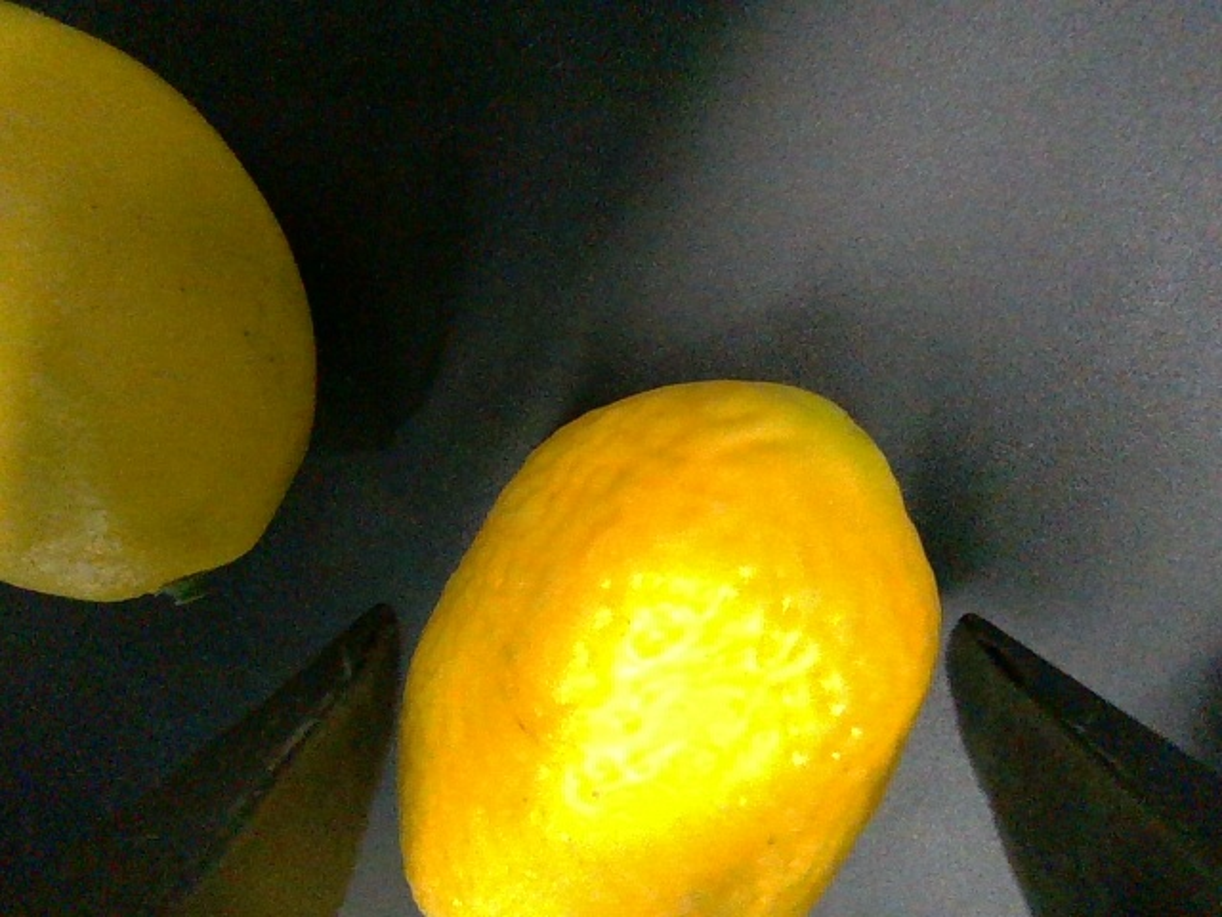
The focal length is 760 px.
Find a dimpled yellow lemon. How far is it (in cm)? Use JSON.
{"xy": [669, 575], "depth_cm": 6.9}
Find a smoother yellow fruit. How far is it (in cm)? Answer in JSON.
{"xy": [134, 325], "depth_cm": 8.2}
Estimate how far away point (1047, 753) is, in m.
0.080
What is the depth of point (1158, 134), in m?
0.093
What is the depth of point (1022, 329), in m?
0.102
